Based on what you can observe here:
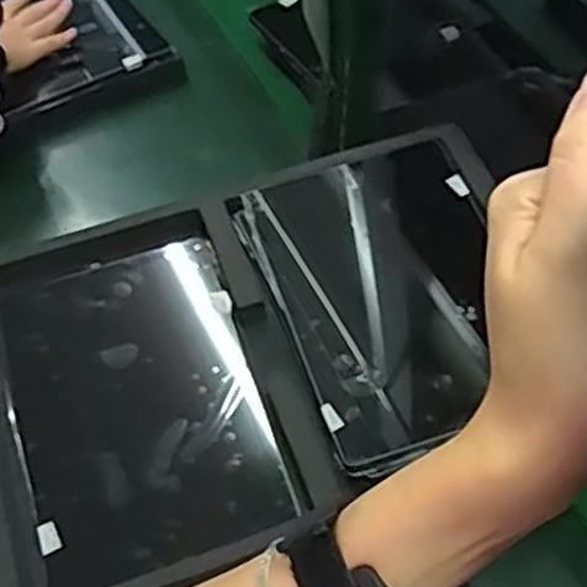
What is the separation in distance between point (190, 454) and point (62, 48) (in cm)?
65.0

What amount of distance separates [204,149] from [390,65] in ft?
0.768

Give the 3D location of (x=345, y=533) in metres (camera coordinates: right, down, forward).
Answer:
(0.017, 0.078, 0.267)

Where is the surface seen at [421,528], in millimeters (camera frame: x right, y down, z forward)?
(40, 73, 253)

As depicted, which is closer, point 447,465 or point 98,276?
point 447,465

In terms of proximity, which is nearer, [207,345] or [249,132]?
[207,345]

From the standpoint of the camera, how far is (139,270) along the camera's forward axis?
26.40 inches

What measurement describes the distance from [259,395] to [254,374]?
0.016m

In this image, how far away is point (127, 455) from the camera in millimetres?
579

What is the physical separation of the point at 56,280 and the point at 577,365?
52.3 cm

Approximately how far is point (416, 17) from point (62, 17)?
41.9cm

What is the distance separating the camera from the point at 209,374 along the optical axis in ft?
1.997

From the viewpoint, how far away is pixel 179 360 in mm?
618

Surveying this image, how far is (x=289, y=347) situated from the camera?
60.3 centimetres

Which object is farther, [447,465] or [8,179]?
[8,179]

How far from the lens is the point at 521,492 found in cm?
23.7

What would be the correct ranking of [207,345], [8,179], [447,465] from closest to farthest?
[447,465]
[207,345]
[8,179]

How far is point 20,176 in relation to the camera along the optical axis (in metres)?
0.992

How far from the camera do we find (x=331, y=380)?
57.6cm

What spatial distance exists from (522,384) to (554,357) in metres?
0.014

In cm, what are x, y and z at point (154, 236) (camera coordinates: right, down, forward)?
(-10.9, -4.2, 68.4)

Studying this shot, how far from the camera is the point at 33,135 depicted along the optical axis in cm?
100.8

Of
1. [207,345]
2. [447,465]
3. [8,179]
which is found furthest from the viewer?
[8,179]
